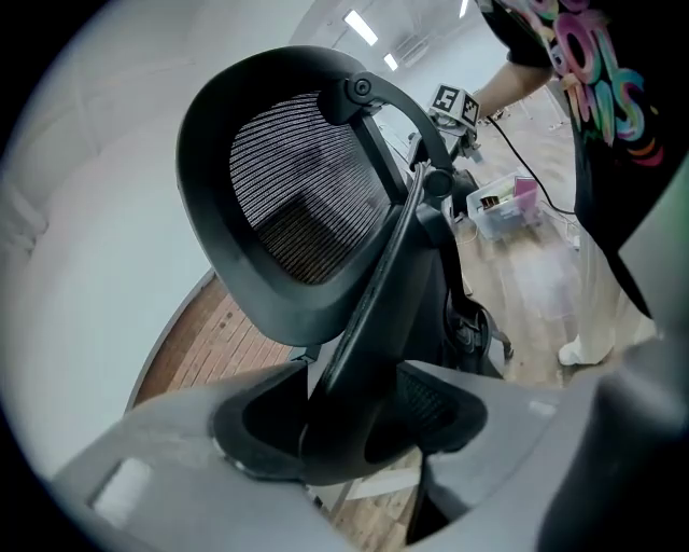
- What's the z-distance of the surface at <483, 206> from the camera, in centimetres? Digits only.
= 97.2
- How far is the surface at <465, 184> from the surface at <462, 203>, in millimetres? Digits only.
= 194
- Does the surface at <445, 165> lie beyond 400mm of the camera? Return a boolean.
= False
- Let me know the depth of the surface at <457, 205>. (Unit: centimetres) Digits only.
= 142.5
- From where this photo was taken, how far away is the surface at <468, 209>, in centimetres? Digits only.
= 112.5
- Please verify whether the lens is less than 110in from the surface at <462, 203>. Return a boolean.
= True
